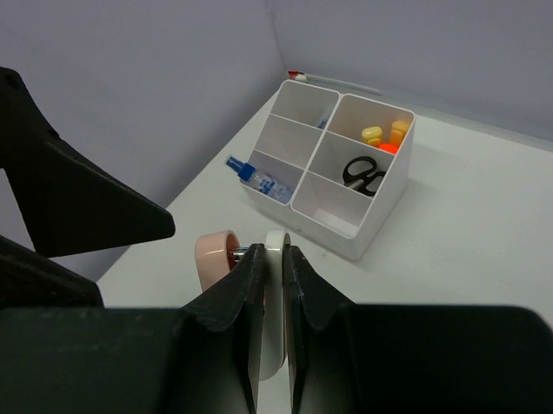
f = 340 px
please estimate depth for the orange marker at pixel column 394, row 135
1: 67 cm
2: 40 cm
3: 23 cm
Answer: 2
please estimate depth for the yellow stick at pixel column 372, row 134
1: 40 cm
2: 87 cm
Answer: 1
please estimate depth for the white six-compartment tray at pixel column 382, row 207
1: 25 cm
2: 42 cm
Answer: 2
